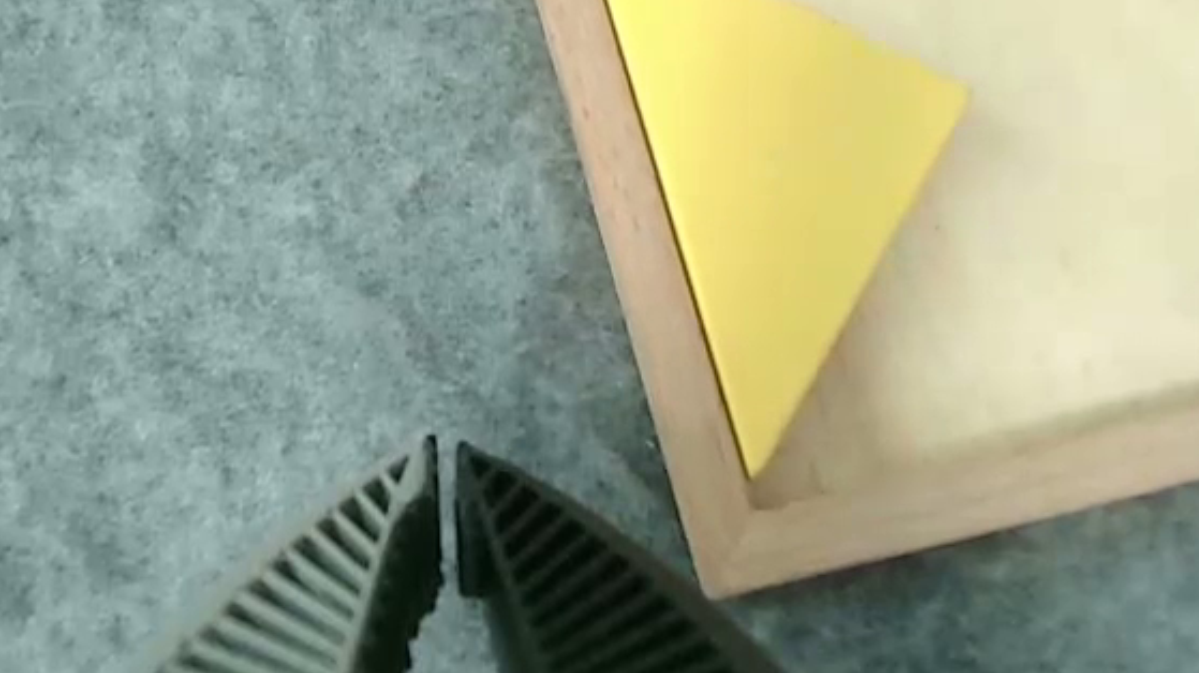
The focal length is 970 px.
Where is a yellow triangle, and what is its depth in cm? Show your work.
Location: (768, 204)
Opposite edges: (664, 195), (964, 106)
Size in the image = √((964 - 664)² + (195 - 106)²) = 313 px
True size ≈ 4.3 cm
Distance = focal length × true size / size in the image = 970 × 4.3 / 313 = 13.3 cm
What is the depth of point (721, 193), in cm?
13.7
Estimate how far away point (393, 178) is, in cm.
15.0
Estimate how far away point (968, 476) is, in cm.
12.9
